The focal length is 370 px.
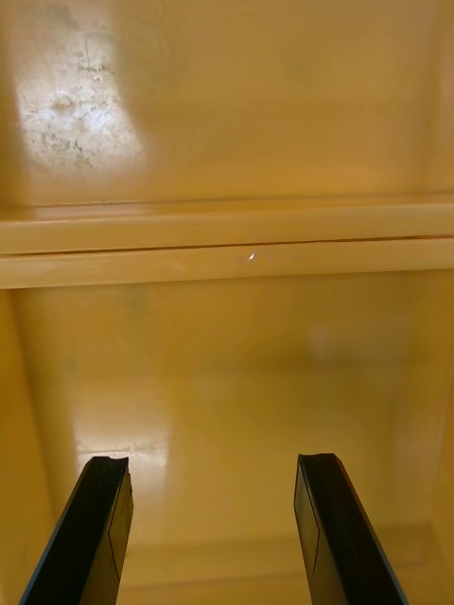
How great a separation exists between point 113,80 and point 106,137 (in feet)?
0.101

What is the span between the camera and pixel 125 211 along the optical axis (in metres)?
0.217

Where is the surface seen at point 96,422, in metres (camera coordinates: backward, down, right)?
(-0.262, 0.091, -0.086)

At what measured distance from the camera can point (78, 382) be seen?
25.4 centimetres

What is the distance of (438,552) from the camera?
301 mm

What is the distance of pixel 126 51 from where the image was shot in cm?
20.5

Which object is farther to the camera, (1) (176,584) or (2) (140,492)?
(1) (176,584)

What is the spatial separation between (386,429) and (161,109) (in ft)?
0.887

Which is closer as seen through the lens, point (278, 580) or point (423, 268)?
point (423, 268)

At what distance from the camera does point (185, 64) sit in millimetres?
208

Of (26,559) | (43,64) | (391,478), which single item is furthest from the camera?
(391,478)

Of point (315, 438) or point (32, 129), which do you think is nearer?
point (32, 129)

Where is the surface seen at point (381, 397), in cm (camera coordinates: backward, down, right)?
(-27.0, 7.6, 12.0)

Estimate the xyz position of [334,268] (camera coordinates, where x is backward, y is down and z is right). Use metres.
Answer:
(-0.178, -0.012, 0.056)

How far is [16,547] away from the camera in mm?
240

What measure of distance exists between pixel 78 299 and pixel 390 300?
207 millimetres

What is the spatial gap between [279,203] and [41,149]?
14.5 cm

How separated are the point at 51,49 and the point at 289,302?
0.203 metres

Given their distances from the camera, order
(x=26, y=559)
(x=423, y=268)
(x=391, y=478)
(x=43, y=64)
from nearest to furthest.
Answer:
1. (x=423, y=268)
2. (x=43, y=64)
3. (x=26, y=559)
4. (x=391, y=478)

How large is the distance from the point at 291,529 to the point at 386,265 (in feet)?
0.777

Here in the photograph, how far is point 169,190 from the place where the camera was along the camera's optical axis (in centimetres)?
22.6

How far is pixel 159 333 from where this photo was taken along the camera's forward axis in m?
0.247

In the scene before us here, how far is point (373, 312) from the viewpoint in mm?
252
